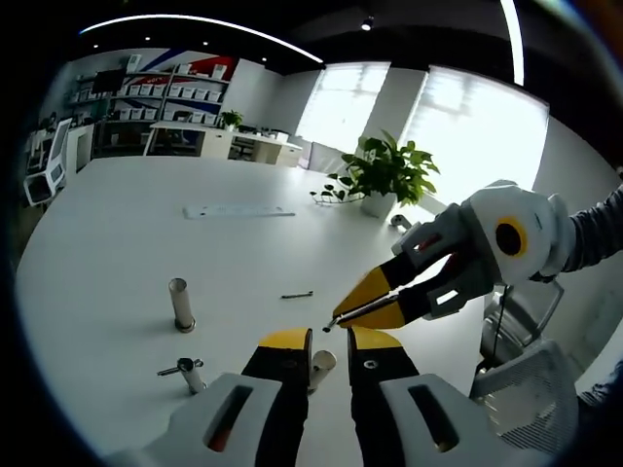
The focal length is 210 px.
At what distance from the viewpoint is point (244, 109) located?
13.865 feet

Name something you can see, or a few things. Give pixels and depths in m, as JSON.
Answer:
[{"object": "spare cotter", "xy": [296, 294], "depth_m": 0.302}, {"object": "fitted pin", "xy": [190, 372], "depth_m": 0.099}]

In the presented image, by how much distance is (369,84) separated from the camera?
2.745 m

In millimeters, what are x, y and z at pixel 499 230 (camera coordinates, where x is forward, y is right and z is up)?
(96, 111, 5)

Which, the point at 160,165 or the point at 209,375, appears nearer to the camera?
the point at 209,375

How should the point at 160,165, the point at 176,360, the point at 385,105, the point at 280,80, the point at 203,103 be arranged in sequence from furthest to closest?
the point at 280,80 > the point at 203,103 > the point at 385,105 > the point at 160,165 > the point at 176,360

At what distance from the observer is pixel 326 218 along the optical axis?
628 mm

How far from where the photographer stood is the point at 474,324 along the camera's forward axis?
381 millimetres

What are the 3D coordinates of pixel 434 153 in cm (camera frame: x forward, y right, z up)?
(218.9, 138.6, 106.8)

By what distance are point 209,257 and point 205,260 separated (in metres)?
0.011

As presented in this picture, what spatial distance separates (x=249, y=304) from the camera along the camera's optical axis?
0.825ft

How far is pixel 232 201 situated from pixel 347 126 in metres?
3.235

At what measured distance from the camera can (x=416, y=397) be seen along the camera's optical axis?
4.7 centimetres

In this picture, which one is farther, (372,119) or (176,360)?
(372,119)

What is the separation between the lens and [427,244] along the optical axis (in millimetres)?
142

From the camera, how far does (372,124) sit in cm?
265.8

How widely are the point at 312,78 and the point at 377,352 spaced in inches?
200.24

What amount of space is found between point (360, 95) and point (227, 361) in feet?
12.475
